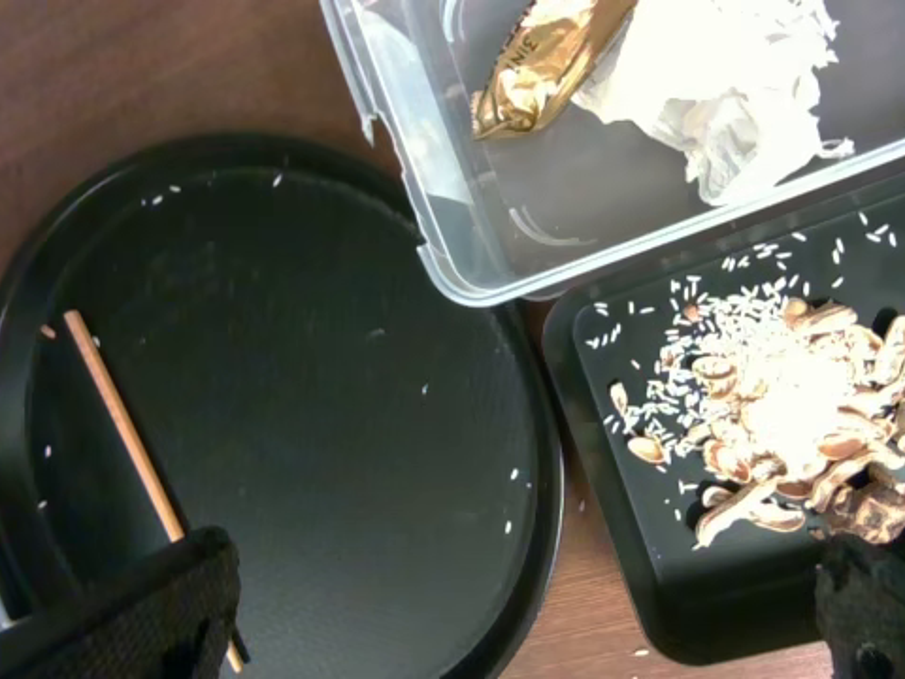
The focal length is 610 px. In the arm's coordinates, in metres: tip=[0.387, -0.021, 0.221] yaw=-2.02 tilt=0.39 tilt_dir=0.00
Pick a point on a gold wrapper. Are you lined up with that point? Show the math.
Gold wrapper: at (564, 31)
Spot straight below the gripper: (603, 373)
Error right in the image ≈ -0.019 m
Error up in the image ≈ 0.162 m
Image right, in the arm's axes = (cos(yaw), sin(yaw)) = (cos(-2.02), sin(-2.02)) = (-0.434, -0.901)
Image up, in the arm's axes = (-sin(yaw), cos(yaw)) = (0.901, -0.434)
Move = error right × image right + error up × image up = -0.019 × (-0.434, -0.901) + 0.162 × (0.901, -0.434) = (0.154, -0.053) m
New position = tip + move = (0.387, -0.021) + (0.154, -0.053) = (0.541, -0.074) m
Length of the move = √(0.154² + (-0.053)²) = 0.163 m
Lined up (within 0.02 m)? 0.163 ≥ 0.02, so no
